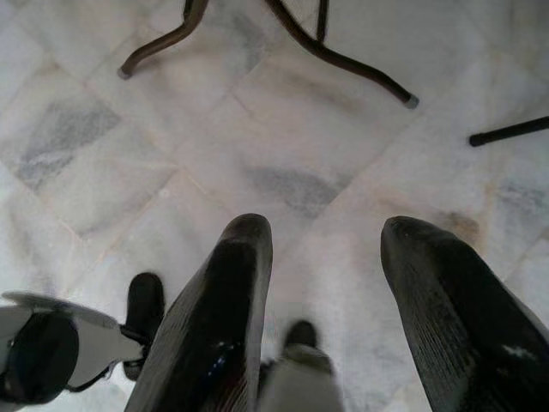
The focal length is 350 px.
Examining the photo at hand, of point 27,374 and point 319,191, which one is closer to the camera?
point 27,374

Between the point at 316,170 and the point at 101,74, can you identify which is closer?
the point at 316,170

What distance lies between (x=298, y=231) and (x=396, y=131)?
27.9 centimetres

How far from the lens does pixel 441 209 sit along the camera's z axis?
66.0cm

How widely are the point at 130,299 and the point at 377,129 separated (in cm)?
57.9

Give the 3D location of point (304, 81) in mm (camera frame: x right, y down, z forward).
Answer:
(63, -256, 723)

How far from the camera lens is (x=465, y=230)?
651 millimetres

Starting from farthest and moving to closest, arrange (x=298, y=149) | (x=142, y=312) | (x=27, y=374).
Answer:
(x=298, y=149) → (x=142, y=312) → (x=27, y=374)

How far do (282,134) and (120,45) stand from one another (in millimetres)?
437

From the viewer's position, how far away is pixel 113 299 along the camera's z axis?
67.5cm

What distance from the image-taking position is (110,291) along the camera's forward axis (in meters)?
0.678

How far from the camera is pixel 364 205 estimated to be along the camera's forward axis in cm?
67.0

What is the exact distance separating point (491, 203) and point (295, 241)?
1.250ft

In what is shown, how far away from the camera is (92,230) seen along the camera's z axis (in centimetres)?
70.5

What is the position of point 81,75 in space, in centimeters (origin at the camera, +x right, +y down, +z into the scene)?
(-43.4, -29.0, 78.2)

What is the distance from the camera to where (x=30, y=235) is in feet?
2.348

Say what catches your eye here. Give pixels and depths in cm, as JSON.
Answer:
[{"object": "pale tiled floor", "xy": [283, 162], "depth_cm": 69.7}]

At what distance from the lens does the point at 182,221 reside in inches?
27.23
